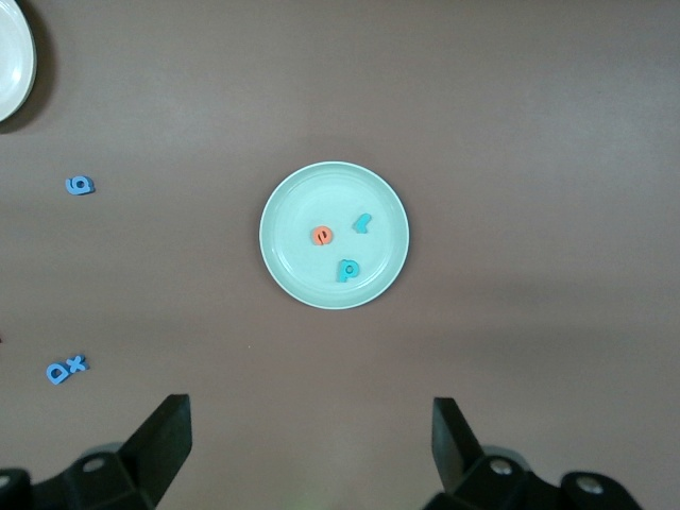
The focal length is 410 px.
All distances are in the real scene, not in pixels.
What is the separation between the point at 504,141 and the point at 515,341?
11.06 inches

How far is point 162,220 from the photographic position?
0.577 metres

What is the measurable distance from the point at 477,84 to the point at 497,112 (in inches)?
1.75

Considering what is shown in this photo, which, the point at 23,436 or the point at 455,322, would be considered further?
the point at 23,436

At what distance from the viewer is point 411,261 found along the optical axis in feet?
1.885

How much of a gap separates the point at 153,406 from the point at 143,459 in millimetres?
595

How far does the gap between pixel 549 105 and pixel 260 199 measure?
401 mm

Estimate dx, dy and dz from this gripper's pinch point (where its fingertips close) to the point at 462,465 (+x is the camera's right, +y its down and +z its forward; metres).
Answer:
(0.044, -0.002, -0.050)

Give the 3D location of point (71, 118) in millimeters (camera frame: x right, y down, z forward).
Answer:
(-370, -189, 556)

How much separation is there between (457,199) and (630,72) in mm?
267

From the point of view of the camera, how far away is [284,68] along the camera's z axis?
0.535 m

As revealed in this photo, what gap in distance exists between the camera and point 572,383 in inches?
23.54

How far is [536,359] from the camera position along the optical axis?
59.4 centimetres

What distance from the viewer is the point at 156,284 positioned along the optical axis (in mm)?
595

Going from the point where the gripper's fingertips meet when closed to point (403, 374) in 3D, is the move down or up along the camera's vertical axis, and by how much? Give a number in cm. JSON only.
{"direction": "down", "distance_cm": 11.4}

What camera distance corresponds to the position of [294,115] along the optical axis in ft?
1.787

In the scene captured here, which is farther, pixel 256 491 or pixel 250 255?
pixel 256 491

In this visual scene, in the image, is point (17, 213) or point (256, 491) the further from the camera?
point (256, 491)

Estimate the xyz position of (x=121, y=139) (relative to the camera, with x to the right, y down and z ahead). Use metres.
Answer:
(-0.303, -0.160, 0.559)

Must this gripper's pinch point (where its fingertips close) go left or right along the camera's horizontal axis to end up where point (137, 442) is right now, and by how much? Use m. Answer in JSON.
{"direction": "left", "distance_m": 0.048}

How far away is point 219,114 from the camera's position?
548 millimetres

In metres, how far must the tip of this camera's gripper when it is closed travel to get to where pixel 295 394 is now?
0.481

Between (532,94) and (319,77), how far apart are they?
0.912 ft

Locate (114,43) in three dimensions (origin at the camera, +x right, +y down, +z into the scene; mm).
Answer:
(-302, -282, 537)

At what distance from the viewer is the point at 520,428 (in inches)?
24.16
